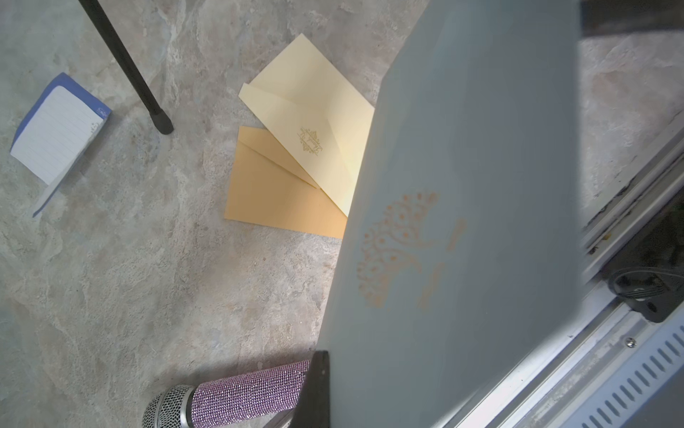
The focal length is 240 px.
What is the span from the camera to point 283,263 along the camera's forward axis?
0.280 m

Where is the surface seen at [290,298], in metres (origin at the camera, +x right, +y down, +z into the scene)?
(-0.048, 0.079, 0.277)

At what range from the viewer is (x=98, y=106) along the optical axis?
0.299 metres

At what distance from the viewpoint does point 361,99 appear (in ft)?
0.940

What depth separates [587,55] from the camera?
28.3 cm

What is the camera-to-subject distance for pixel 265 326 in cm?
27.7

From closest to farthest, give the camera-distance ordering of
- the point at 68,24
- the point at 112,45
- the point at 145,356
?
the point at 112,45
the point at 145,356
the point at 68,24

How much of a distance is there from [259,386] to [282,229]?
0.152 metres

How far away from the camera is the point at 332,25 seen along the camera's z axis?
0.293 m

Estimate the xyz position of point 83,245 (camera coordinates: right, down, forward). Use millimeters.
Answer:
(-302, 22, 289)

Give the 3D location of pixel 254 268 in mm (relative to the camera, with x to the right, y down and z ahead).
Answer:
(-92, 47, 281)

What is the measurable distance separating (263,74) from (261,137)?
0.073 metres

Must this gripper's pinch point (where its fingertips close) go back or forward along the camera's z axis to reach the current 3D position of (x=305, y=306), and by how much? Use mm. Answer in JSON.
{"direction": "forward", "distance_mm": 181}

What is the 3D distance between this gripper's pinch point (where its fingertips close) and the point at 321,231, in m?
0.191

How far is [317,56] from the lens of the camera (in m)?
0.291

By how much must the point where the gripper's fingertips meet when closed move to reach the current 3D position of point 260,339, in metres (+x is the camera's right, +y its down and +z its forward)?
(-0.082, 0.072, 0.181)

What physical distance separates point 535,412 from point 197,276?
40.3cm

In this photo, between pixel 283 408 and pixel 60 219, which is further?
pixel 60 219

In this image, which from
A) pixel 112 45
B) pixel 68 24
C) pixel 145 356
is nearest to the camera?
pixel 112 45

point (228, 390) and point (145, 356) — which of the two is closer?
point (228, 390)

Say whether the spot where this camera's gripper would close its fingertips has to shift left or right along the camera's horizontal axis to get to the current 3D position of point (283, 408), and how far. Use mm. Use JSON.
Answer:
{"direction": "left", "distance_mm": 49}

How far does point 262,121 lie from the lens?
0.289 metres

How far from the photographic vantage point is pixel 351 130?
28.4cm

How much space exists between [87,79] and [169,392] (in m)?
0.366

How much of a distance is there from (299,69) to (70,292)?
0.374m

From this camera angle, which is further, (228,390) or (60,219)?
(60,219)
